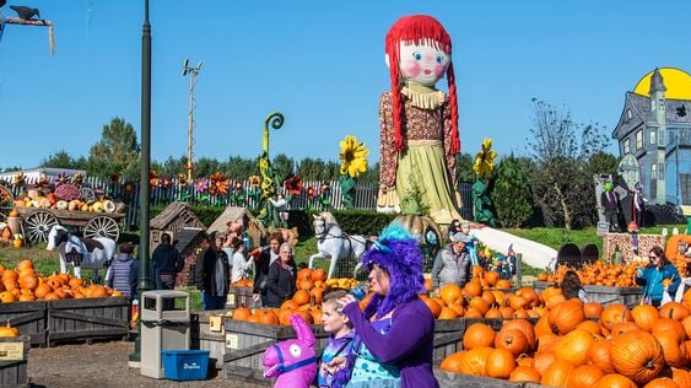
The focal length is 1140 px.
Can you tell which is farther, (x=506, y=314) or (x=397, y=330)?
(x=506, y=314)

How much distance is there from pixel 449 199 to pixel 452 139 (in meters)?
1.77

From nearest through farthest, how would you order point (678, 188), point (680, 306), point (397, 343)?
point (397, 343)
point (680, 306)
point (678, 188)

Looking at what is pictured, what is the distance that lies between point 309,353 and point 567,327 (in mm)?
4958

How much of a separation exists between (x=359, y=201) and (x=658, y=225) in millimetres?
12062

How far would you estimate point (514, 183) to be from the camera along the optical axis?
159 ft

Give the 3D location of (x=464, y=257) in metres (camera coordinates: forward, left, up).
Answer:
(16.81, -1.75, -0.93)

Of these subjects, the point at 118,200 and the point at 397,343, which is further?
the point at 118,200

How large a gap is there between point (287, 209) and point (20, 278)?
713 inches

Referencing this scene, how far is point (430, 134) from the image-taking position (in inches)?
1313

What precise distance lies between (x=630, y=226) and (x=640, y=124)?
12821 millimetres

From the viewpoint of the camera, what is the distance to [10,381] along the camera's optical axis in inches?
444

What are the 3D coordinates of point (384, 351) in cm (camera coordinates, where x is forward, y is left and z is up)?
(549, -19, -76)

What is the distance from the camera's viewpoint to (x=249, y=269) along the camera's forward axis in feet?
67.6

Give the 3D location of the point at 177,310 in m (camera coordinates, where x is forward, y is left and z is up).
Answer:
(13.82, 2.05, -1.42)

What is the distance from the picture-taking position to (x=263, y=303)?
53.6ft

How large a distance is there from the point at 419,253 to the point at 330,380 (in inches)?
31.7

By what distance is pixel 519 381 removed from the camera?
340 inches

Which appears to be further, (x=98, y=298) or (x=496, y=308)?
(x=98, y=298)

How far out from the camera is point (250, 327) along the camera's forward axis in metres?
13.0

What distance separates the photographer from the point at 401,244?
5843mm

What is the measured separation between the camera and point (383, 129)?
33255 millimetres

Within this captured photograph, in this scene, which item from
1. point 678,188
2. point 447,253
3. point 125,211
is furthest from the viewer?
point 678,188
